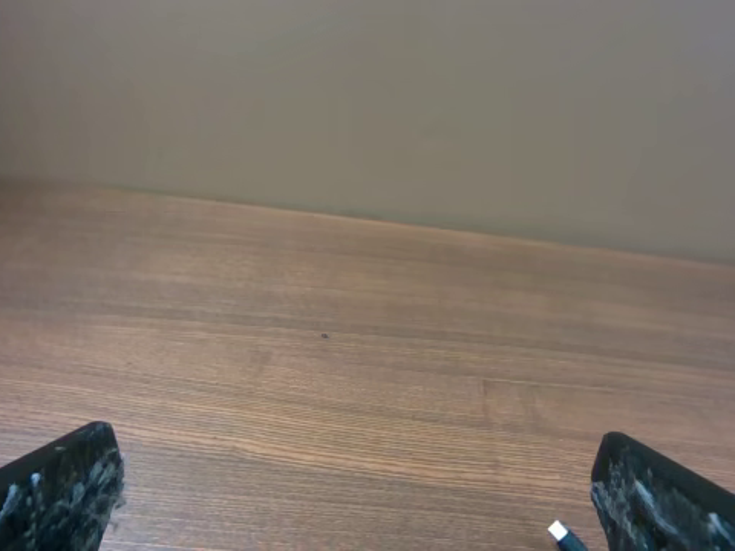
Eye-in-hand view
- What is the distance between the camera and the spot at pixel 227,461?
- 292mm.
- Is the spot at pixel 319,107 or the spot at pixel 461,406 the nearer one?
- The spot at pixel 461,406.
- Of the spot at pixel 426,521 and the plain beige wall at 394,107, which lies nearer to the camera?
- The spot at pixel 426,521.
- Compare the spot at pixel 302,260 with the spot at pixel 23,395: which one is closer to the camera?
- The spot at pixel 23,395.
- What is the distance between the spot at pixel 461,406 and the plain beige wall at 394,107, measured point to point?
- 361mm.
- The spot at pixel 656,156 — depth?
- 582mm.
